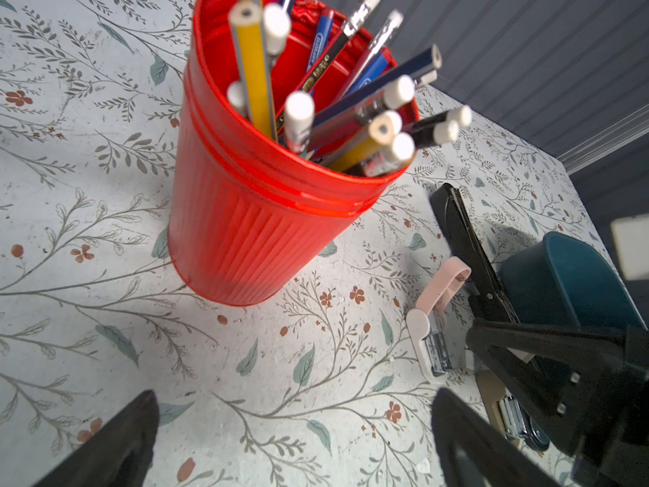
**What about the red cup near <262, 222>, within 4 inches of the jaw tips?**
yes

